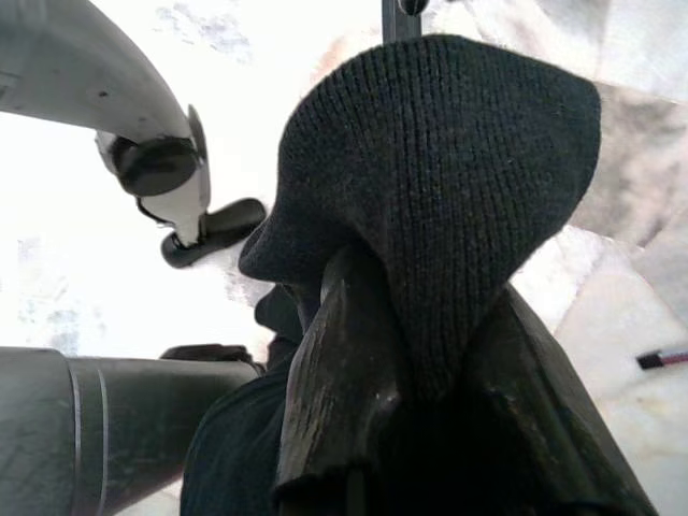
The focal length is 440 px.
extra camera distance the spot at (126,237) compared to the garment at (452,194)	26.5in
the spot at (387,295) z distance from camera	2.5in
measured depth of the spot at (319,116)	2.6in
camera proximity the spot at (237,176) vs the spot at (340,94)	The spot at (340,94)
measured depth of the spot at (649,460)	25.7in
